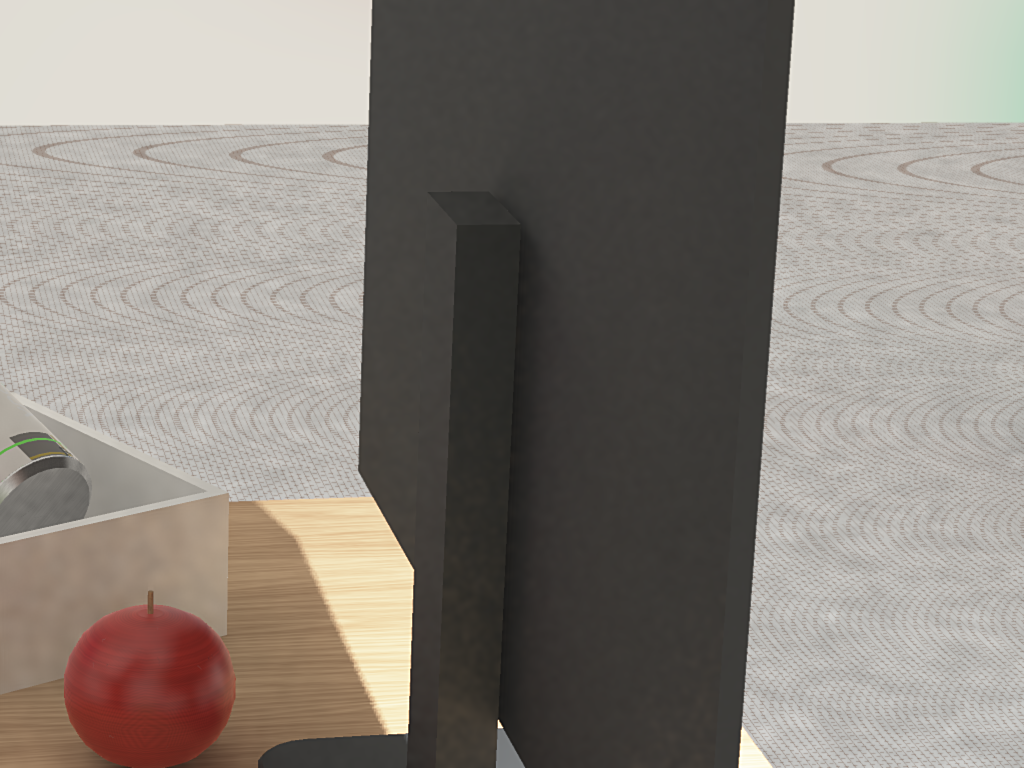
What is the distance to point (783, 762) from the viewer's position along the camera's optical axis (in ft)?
9.578

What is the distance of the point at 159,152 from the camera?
558.6cm

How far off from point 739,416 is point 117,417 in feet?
10.402

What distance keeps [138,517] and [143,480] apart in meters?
0.078

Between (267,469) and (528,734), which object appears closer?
(528,734)

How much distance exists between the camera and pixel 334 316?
4.487 meters

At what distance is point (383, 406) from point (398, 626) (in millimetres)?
130

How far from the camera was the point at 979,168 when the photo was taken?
578.2 cm

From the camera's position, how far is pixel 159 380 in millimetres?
4113

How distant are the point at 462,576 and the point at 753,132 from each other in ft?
1.150

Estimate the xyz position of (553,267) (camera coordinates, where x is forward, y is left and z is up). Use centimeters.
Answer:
(103.3, -1.5, 4.3)

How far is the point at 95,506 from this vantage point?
1.466 metres

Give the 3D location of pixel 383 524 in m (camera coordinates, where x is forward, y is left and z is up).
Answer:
(1.571, 0.072, -0.078)

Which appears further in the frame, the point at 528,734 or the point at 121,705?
the point at 121,705

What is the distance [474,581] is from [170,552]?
0.974 ft

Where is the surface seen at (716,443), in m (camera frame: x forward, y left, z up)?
(0.848, -0.062, -0.018)

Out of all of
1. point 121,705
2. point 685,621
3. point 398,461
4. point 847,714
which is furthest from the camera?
point 847,714

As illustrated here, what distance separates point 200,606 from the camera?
139.0cm

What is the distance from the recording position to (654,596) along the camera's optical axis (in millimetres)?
916

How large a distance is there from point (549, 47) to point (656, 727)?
26.3 centimetres

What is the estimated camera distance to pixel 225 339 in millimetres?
4333

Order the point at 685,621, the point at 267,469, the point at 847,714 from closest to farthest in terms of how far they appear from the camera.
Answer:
the point at 685,621 < the point at 847,714 < the point at 267,469

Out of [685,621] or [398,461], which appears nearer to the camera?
[685,621]
